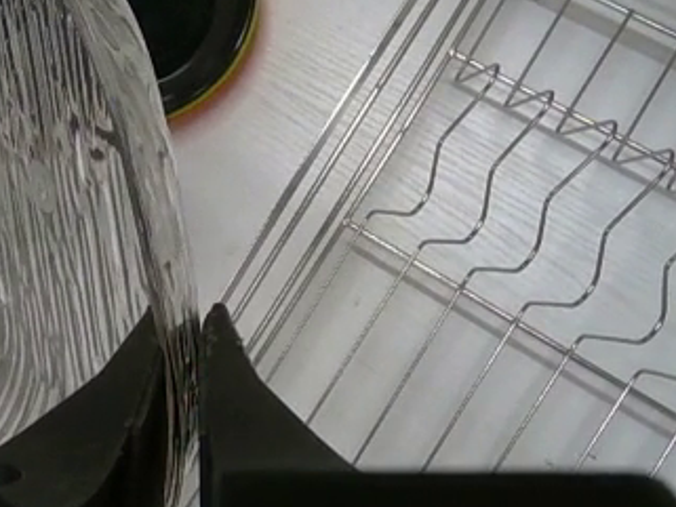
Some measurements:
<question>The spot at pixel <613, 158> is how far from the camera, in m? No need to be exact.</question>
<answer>0.46 m or so.</answer>
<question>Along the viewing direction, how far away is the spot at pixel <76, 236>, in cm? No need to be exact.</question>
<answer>Depth: 18 cm.</answer>
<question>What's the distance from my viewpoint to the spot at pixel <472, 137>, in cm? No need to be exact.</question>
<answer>Approximately 47 cm.</answer>
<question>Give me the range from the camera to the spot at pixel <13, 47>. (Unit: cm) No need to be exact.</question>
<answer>Close to 18 cm.</answer>
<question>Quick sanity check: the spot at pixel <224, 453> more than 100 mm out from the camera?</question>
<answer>No</answer>
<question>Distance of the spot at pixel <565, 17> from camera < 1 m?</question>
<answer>Yes</answer>
